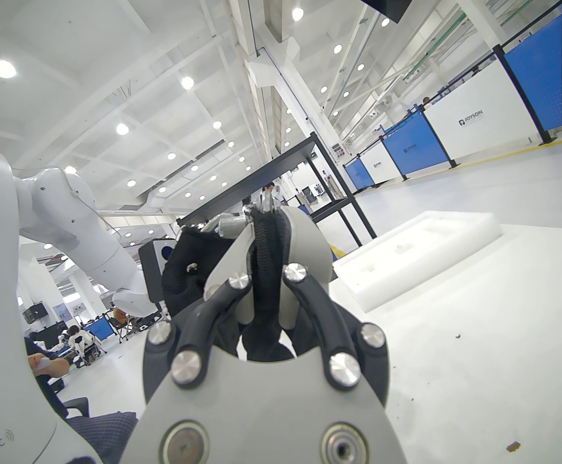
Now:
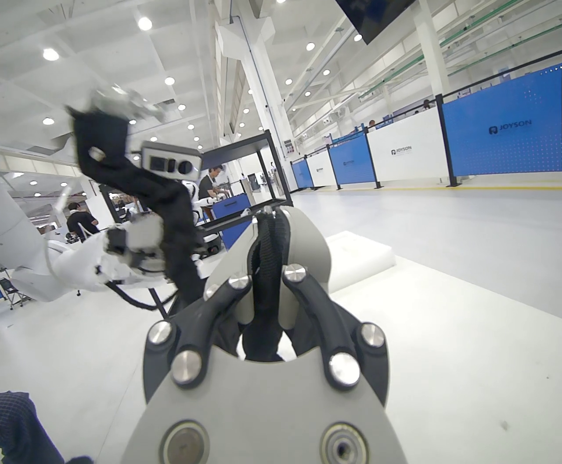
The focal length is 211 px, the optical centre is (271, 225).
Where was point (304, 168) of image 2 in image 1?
[359, 167]
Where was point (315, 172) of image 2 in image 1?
[373, 169]
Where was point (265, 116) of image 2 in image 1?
[307, 128]
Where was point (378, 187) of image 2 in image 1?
[454, 166]
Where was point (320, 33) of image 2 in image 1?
[345, 32]
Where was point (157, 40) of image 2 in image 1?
[200, 93]
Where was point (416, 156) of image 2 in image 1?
[490, 120]
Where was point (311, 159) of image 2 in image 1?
[365, 156]
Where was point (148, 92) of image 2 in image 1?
[202, 139]
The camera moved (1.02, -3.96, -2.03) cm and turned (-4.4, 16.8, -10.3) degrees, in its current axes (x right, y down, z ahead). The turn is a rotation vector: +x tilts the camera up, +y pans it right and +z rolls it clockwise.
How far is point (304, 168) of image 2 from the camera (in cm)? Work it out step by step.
Match in image 1: (359, 167)
Lens distortion: small
Corrected for the turn = (359, 167) rotated by (4.4, -16.8, 10.3) degrees = (303, 165)
Parallax in y = 165 - 168 = -3 px, too small to triangulate
Estimated depth ≈ 581.7 cm
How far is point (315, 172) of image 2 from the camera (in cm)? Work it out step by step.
Match in image 1: (373, 169)
Lens distortion: small
Corrected for the turn = (373, 169) rotated by (4.4, -16.8, 10.3) degrees = (315, 170)
Parallax in y = 170 - 172 = -2 px, too small to triangulate
Estimated depth ≈ 536.4 cm
